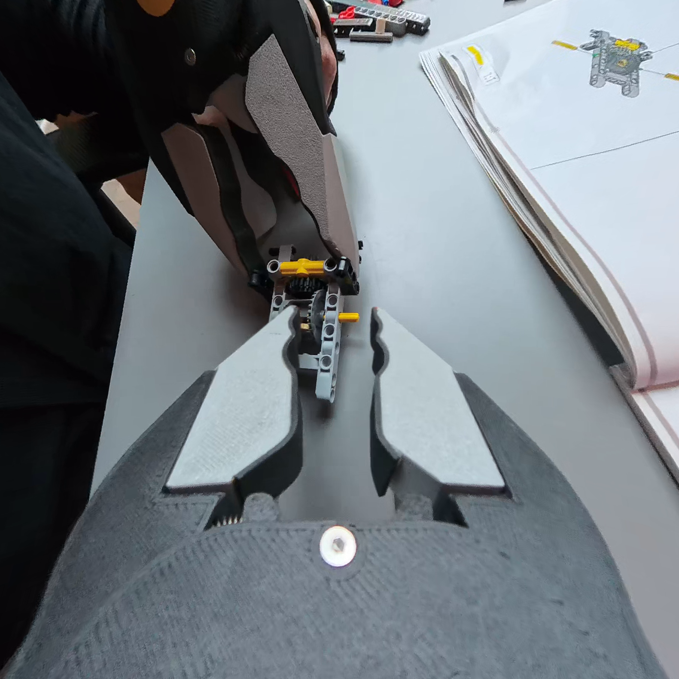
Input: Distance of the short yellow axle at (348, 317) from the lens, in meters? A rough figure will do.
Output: Roughly 0.15 meters from the viewpoint.
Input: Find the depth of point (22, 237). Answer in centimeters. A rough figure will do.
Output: About 17 centimeters.
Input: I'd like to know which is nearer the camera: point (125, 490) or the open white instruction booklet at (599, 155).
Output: I'd say point (125, 490).
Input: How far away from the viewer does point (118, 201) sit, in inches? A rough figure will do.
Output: Somewhere near 52 inches.
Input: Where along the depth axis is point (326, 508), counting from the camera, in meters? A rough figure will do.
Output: I'd estimate 0.14 meters.
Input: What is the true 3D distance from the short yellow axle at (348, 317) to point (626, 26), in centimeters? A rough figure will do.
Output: Looks like 26 centimeters.
